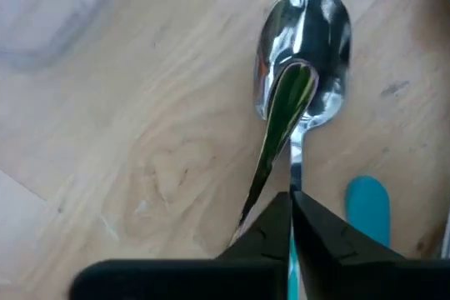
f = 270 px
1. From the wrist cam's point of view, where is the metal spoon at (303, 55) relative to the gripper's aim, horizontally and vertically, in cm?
right by 0.4 centimetres, then up by 5.5 centimetres
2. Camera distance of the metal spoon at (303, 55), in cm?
9.5 centimetres
